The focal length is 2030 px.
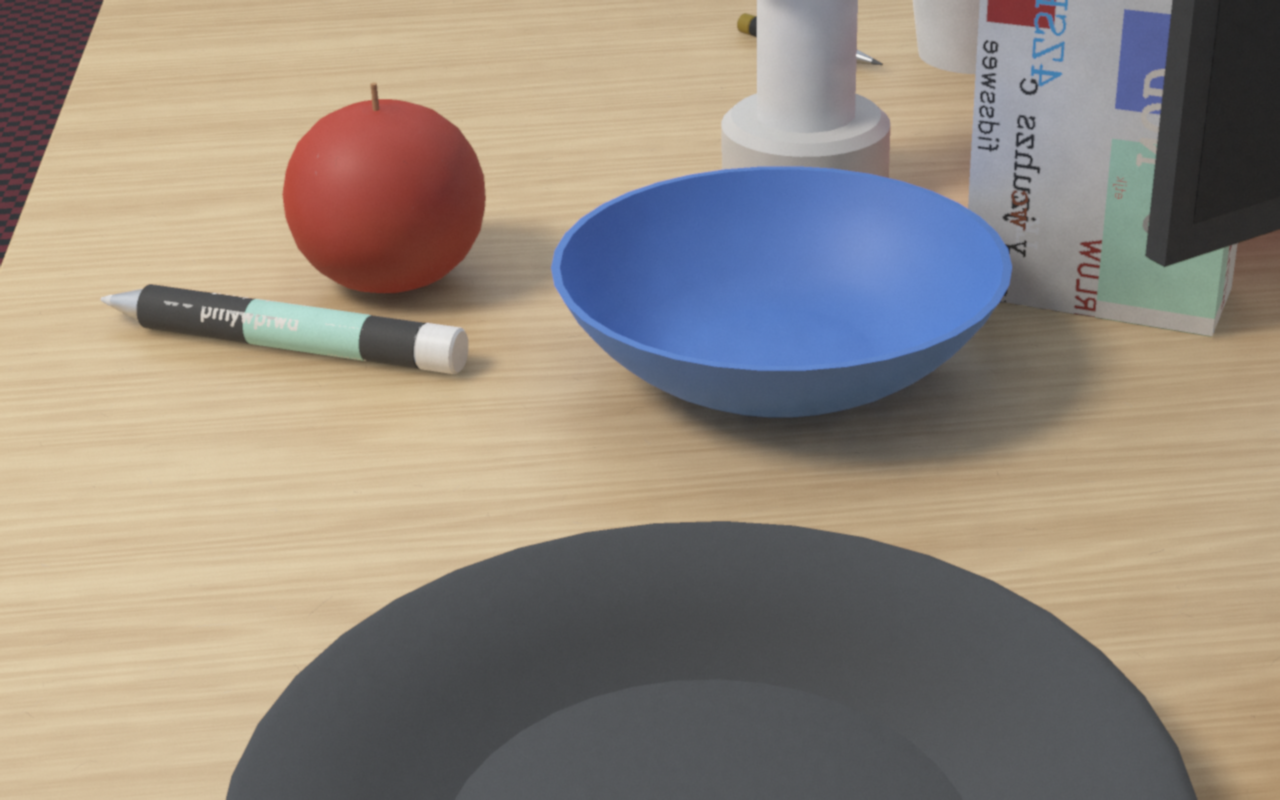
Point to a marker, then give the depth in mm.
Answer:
[296, 327], 730 mm

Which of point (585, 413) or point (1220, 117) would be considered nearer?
point (1220, 117)

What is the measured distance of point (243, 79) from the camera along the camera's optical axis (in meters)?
0.981

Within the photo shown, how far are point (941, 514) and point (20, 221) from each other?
42.6cm

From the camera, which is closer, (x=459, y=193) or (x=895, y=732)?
(x=895, y=732)

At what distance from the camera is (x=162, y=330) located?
754 millimetres

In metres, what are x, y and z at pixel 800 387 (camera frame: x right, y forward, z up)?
(0.051, 0.641, 0.004)

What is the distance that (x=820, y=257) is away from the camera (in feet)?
2.498

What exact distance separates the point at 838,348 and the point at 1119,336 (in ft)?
0.338

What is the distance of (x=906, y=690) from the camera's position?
548 mm

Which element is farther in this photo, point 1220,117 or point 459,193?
point 459,193

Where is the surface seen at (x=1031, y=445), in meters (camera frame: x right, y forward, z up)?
(0.129, 0.669, -0.015)

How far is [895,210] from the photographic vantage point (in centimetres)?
75.3

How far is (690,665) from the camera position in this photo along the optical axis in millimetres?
564

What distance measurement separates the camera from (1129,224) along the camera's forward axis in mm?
721

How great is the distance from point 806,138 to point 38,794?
0.412 metres

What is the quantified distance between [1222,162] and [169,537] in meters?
0.337

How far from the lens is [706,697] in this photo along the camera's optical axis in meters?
0.554
